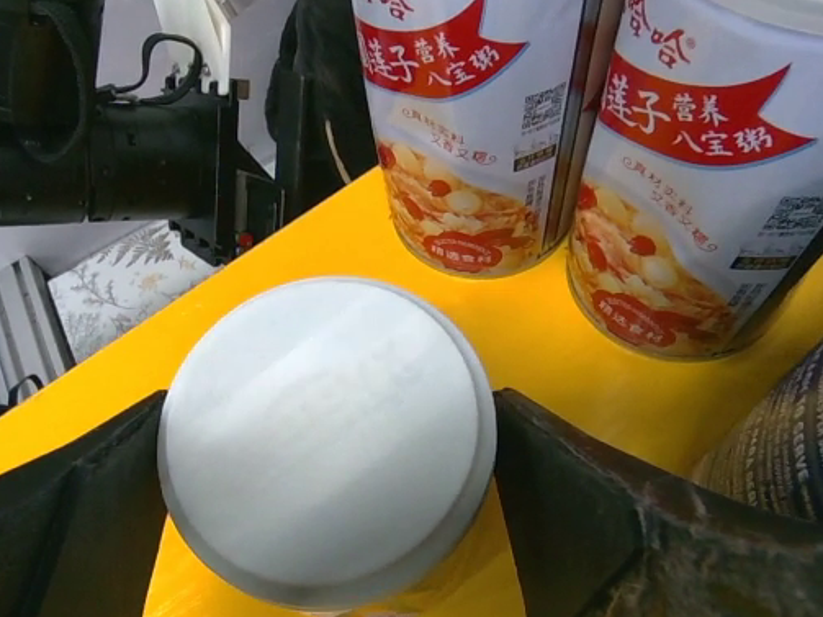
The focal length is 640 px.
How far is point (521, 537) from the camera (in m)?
0.12
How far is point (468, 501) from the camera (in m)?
0.11
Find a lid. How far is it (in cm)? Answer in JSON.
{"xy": [326, 437], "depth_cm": 12.0}
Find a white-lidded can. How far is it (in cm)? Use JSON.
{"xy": [719, 175], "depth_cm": 12.7}
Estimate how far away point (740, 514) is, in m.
0.07
